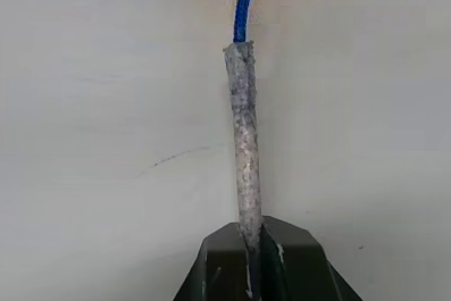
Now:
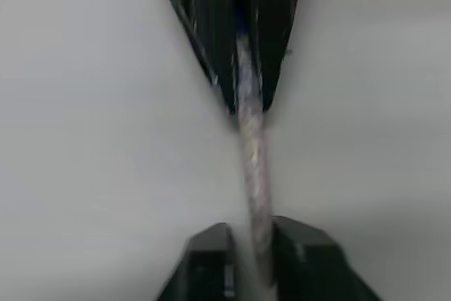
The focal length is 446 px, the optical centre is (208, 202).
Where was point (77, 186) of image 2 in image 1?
[40, 48]
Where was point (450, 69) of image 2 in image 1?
out of view
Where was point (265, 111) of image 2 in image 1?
moved
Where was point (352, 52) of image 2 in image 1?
out of view
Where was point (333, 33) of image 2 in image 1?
out of view
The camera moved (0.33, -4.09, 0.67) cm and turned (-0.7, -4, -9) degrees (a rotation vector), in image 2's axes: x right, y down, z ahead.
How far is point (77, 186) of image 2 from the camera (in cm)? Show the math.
Match in image 1: (40, 48)
Lens distortion: small
With the camera's turn undone = (40, 48) rotated by (0.7, 4, 9) degrees = (100, 24)
Shift in y = 24 - 186 = -162 px
Pixels from centre = 24 - 202 = -178 px
Depth = (focal length * move down - pixels from centre * move ahead) / shift = (446 * (-4.09) - (-178) * 0.67) / (-162) = (-1824.14 - (-119.26)) / (-162) = -1704.88 / (-162) = 10.5 cm
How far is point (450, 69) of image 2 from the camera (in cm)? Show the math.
Match in image 1: out of view, so can't triangulate
Estimated depth ≈ 10.9 cm
